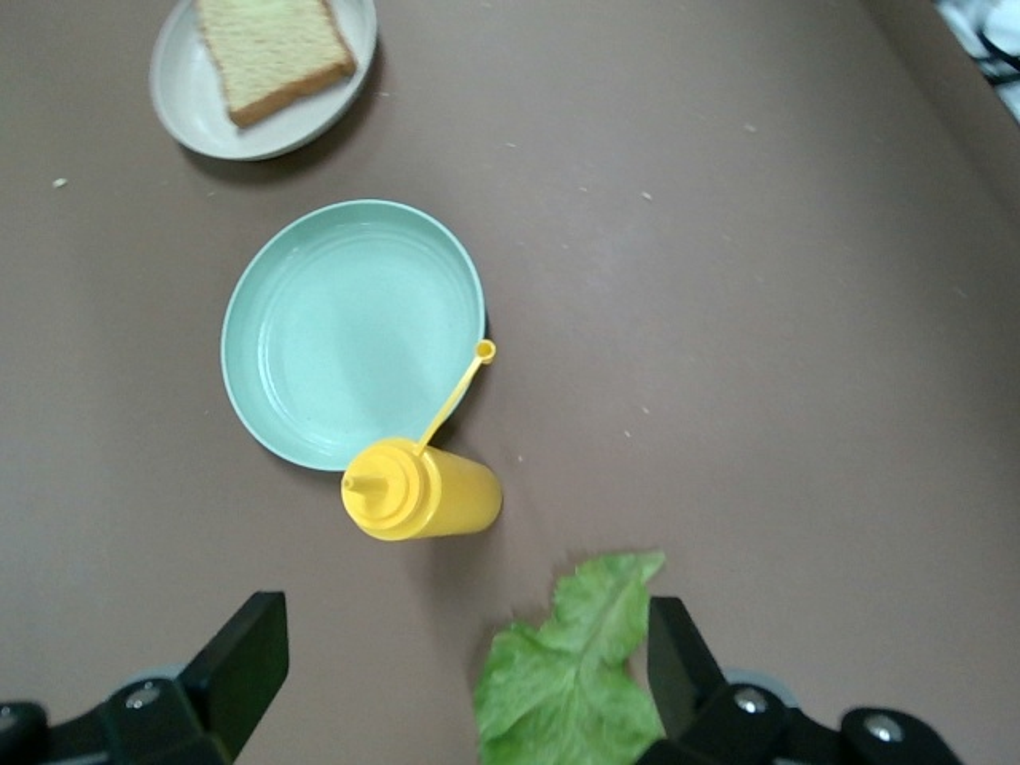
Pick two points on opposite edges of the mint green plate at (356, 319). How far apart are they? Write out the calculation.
Real size ≈ 19.8 cm
Edge pixels: (270, 448), (426, 213)
Apparent size = √((426 − 270)² + (448 − 213)²) = 282 px
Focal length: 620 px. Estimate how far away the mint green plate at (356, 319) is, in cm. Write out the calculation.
Depth = focal length × real size / apparent size = 620 × 19.8 / 282 = 43.5 cm
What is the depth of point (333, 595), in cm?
42.2
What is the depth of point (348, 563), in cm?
42.5
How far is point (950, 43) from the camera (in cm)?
42.5
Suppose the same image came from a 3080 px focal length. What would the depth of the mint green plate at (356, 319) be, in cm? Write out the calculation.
Depth = focal length × real size / apparent size = 3080 × 19.8 / 282 = 216.3 cm
